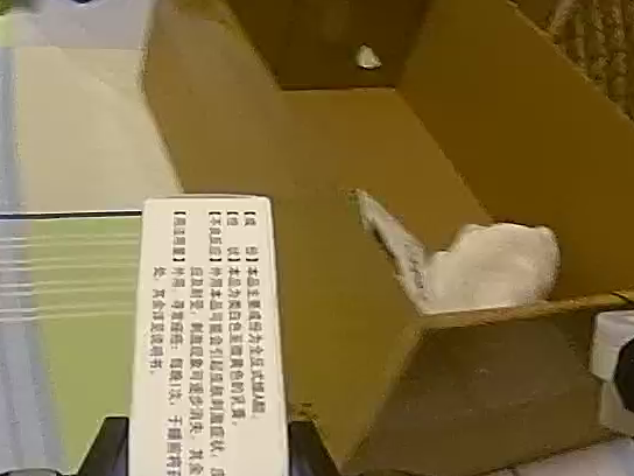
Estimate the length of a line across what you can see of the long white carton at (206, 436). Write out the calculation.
Actual span ≈ 2.5 cm
Opposite edges: (129, 436), (288, 436)
Apparent span = 288 - 129 = 159 px
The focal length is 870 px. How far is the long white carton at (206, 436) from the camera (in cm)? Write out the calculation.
Distance from the camera = focal length × actual span / apparent span = 870 × 2.5 / 159 = 13.7 cm
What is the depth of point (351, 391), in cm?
34.6
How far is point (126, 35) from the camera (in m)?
0.648
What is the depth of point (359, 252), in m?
0.331
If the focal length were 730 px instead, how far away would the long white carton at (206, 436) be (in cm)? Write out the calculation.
Distance from the camera = focal length × actual span / apparent span = 730 × 2.5 / 159 = 11.5 cm
